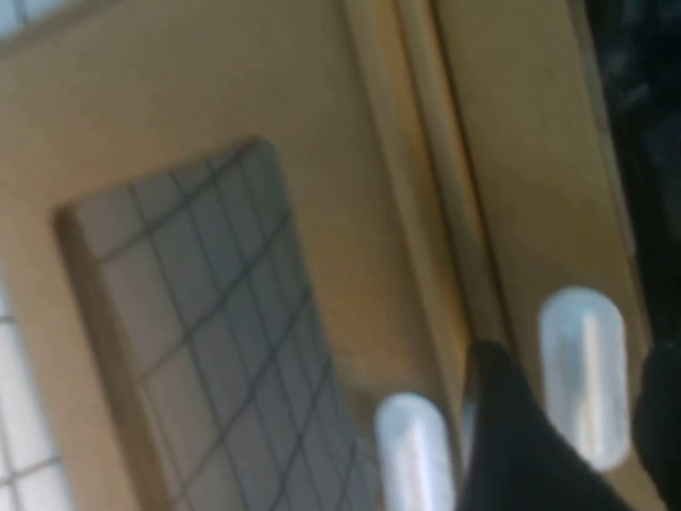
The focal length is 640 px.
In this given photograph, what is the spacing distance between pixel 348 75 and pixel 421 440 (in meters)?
0.087

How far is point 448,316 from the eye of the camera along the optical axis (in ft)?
0.494

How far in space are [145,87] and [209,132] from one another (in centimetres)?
2.1

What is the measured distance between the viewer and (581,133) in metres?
0.139

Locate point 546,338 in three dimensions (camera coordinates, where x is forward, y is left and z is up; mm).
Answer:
(143, -47, -17)

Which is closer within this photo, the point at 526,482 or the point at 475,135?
the point at 526,482

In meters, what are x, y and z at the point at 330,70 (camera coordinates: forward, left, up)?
(0.147, 0.000, 0.044)

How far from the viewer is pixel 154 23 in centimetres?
16.0

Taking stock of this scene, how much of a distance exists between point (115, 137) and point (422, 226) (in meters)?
0.087

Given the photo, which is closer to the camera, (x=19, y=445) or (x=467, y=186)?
(x=467, y=186)

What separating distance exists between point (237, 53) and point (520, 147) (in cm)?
7.0

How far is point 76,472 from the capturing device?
0.666ft

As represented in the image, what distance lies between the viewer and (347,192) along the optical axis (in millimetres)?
153

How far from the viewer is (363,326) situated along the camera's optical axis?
159 millimetres

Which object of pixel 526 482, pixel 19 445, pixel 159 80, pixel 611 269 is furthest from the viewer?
pixel 19 445

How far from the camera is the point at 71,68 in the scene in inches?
6.84

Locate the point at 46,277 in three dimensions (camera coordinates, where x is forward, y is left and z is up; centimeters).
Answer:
(19.4, 8.6, -0.4)

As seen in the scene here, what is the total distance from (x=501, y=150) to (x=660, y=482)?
7.4cm

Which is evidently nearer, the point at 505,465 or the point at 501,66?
the point at 505,465

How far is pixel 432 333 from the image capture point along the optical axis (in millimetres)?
152

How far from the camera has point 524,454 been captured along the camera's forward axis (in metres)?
0.077

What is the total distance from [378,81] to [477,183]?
0.033m

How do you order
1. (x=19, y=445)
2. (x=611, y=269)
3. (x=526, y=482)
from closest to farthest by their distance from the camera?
(x=526, y=482)
(x=611, y=269)
(x=19, y=445)
